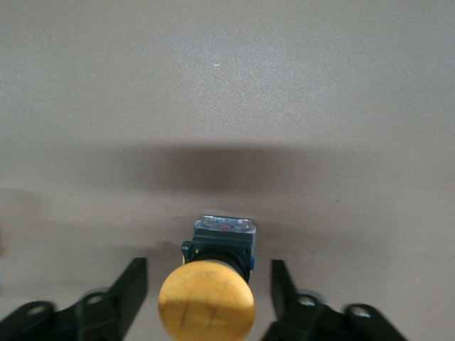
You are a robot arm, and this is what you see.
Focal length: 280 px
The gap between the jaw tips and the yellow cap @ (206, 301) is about 6.1 cm.
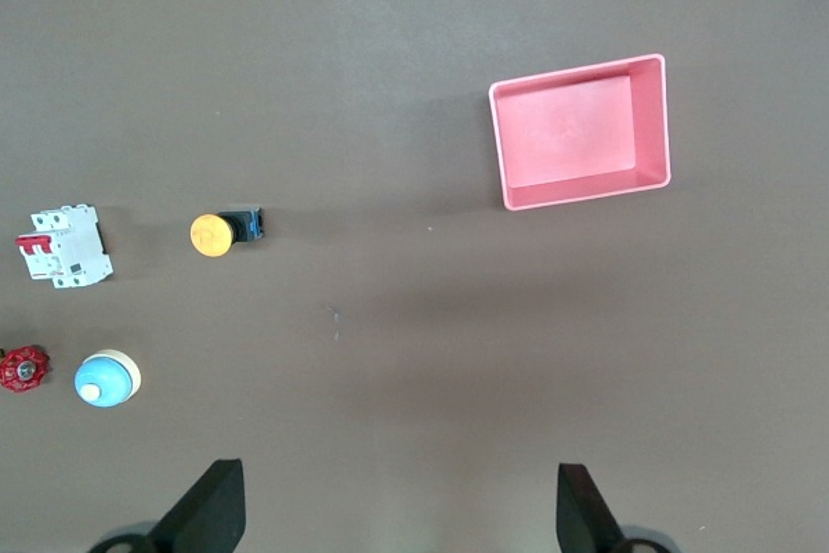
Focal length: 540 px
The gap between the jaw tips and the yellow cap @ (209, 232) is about 39.1 cm.
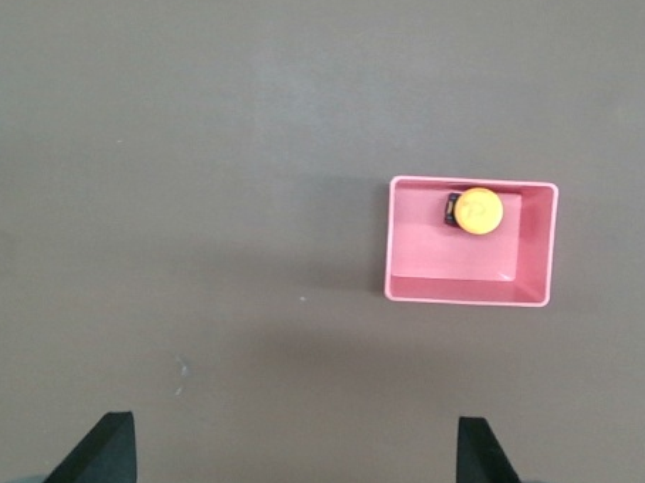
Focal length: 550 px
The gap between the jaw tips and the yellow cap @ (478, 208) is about 34.3 cm.
